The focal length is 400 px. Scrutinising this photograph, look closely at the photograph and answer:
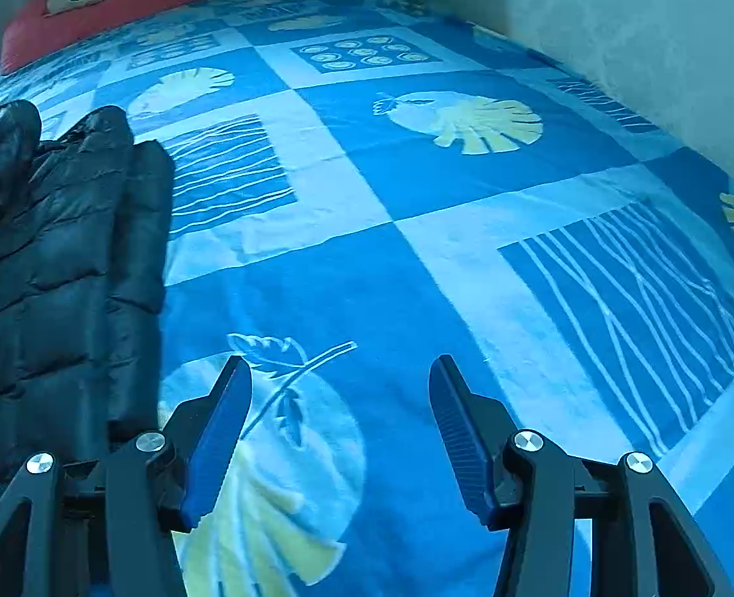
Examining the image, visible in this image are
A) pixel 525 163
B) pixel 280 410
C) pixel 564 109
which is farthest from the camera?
pixel 564 109

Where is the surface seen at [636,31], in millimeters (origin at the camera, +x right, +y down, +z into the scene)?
(327, -300, 301)

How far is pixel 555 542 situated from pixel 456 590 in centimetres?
9.6

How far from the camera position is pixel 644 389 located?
0.161 metres

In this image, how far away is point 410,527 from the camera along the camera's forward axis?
0.434 ft

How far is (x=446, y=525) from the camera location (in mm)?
132

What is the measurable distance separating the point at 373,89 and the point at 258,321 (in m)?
0.287

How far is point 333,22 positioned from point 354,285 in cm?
60.4

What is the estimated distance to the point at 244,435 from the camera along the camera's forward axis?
15.3 centimetres

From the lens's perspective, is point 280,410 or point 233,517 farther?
point 280,410

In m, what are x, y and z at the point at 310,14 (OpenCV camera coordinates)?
(-0.107, -0.568, 0.639)

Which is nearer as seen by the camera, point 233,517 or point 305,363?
point 233,517

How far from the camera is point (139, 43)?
0.606m

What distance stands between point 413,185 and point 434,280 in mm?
81

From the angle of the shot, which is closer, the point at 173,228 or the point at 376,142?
the point at 173,228

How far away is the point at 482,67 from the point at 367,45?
16.9 centimetres

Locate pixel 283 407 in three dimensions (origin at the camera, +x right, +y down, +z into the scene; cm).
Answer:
(-3.5, 4.7, 16.2)

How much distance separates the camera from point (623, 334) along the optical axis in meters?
0.181

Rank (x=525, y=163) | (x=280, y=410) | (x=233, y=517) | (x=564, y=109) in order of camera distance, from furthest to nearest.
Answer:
1. (x=564, y=109)
2. (x=525, y=163)
3. (x=280, y=410)
4. (x=233, y=517)

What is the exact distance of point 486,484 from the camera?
0.069m

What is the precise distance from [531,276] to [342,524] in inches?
6.18

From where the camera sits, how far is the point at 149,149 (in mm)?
247

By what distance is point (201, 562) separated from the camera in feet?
0.388
